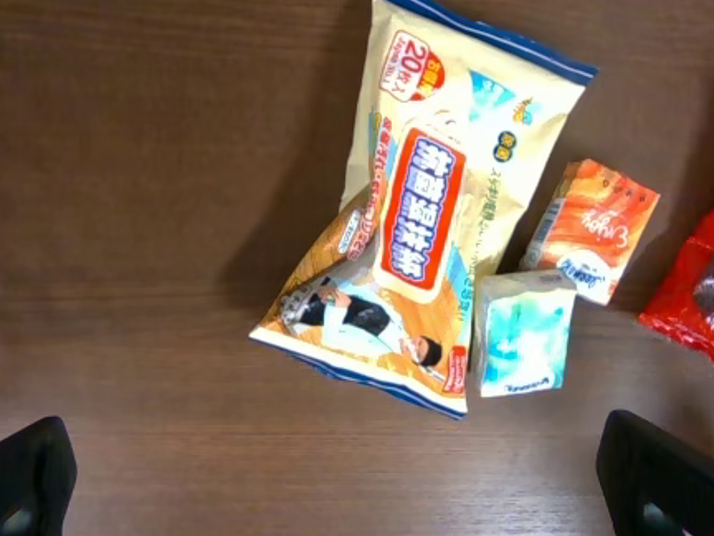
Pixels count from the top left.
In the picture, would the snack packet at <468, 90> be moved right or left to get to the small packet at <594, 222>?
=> right
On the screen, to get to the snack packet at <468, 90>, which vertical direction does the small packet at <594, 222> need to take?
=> up
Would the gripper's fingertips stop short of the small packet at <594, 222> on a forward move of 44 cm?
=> no
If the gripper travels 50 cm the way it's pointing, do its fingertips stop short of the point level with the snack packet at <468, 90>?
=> no
